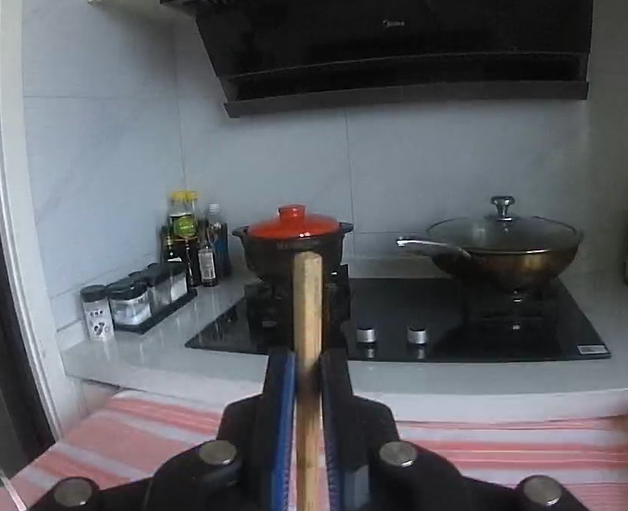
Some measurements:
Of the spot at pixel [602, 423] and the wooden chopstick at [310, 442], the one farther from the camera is the spot at pixel [602, 423].
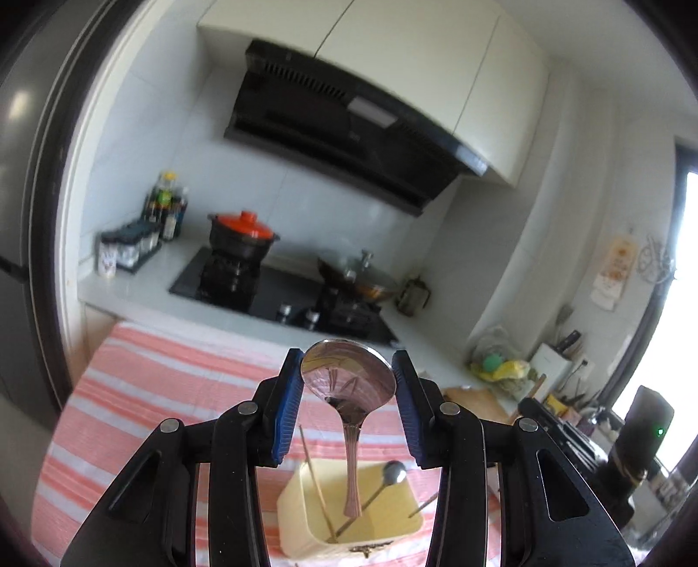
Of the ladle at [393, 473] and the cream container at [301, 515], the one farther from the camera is the ladle.
